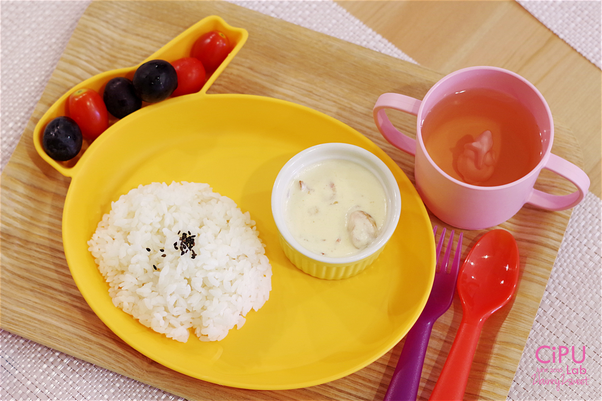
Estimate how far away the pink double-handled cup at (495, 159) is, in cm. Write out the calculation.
Endpoints: (472, 66), (552, 210)
Actual size ≈ 9.8 cm
Size in pixels = √((552 - 472)² + (210 - 66)²) = 165 px
Focal length ≈ 1250 px
Depth = focal length · actual size / size in pixels = 1250 · 9.8 / 165 = 74.2 cm
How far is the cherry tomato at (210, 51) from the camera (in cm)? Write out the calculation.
Endpoints: (225, 35), (200, 61)
Actual size ≈ 2.3 cm
Size in pixels = √((225 - 200)² + (61 - 35)²) = 36 px
Depth = focal length · actual size / size in pixels = 1250 · 2.3 / 36 = 79.9 cm
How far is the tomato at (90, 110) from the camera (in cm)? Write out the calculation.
Endpoints: (74, 91), (102, 132)
Actual size ≈ 3.1 cm
Size in pixels = √((102 - 74)² + (132 - 91)²) = 50 px
Depth = focal length · actual size / size in pixels = 1250 · 3.1 / 50 = 77.5 cm
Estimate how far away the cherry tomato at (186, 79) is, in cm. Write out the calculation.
Endpoints: (188, 57), (188, 94)
Actual size ≈ 2.4 cm
Size in pixels = 94 - 57 = 37 px
Depth = focal length · actual size / size in pixels = 1250 · 2.4 / 37 = 81.1 cm
